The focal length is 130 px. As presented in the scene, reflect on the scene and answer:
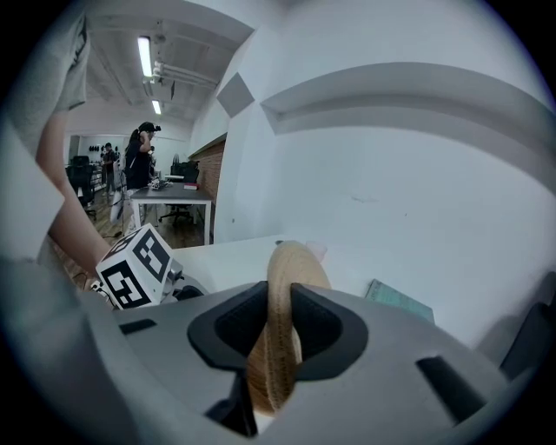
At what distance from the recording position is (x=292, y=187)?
2.212 feet

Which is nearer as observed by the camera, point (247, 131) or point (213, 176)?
point (247, 131)

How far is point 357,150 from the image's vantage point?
1.390ft

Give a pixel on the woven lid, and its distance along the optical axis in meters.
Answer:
[282, 331], 0.090 meters

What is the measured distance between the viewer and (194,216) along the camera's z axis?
2.294m

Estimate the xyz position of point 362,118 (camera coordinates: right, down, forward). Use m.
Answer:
(0.329, -0.393, 0.386)

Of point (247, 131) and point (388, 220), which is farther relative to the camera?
point (247, 131)

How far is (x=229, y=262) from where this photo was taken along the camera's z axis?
40.0 centimetres

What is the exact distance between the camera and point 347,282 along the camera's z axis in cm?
40.8

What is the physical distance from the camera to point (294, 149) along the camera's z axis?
651mm

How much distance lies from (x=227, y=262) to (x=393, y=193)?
0.592 meters

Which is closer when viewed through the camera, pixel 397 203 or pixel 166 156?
pixel 397 203

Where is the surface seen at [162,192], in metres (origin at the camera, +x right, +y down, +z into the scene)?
(-1.208, -0.275, 1.094)

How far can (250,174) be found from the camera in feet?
2.481

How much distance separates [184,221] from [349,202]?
2817 millimetres

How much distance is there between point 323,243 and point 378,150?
1.396 ft

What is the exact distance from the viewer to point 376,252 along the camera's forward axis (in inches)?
15.43

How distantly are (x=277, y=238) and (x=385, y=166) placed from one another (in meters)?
0.553

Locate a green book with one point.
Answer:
(400, 300)
